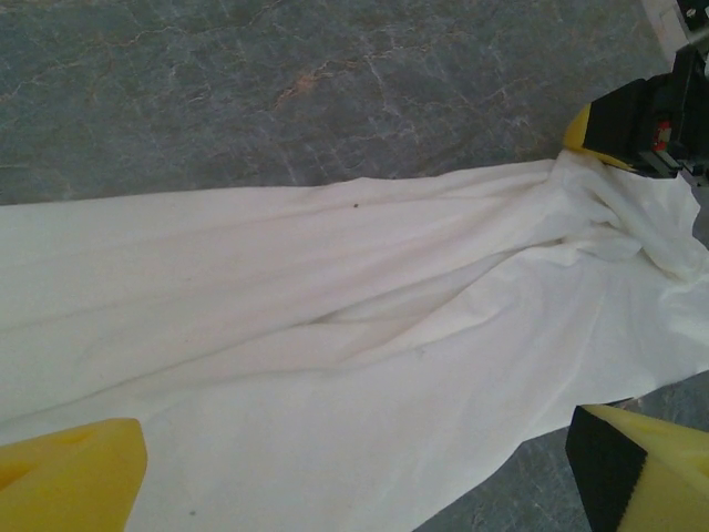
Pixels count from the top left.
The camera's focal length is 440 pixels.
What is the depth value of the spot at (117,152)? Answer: Approximately 216 mm.
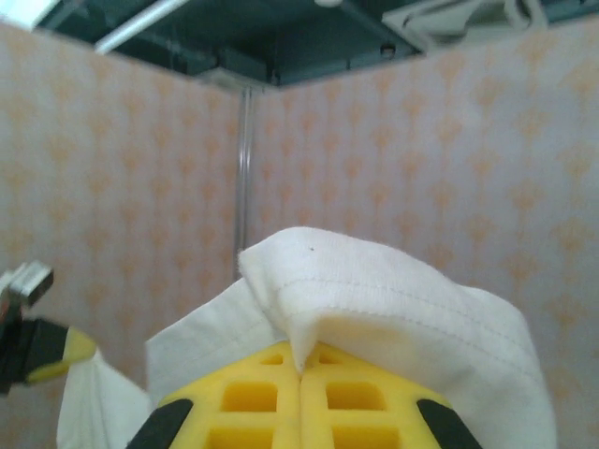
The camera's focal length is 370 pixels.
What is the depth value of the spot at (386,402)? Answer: Approximately 65 mm.
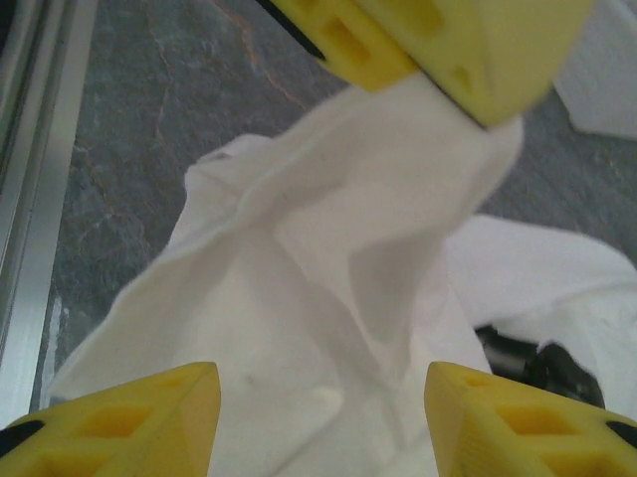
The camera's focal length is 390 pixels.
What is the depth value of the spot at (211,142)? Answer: Approximately 273 mm.
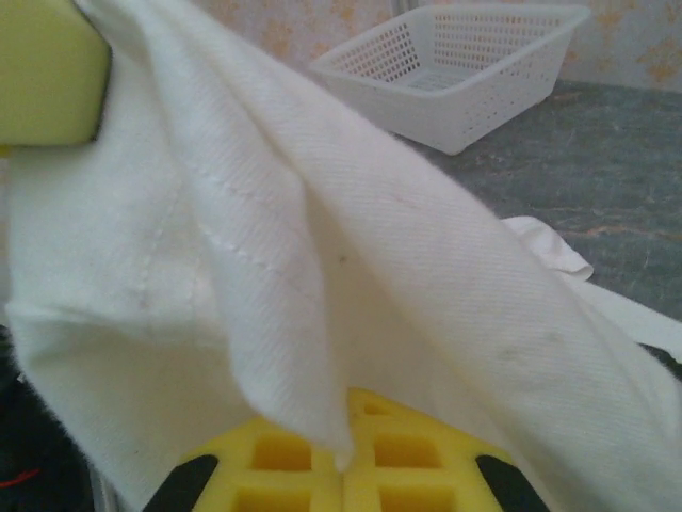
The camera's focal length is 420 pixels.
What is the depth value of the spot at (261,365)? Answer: Approximately 54 mm.
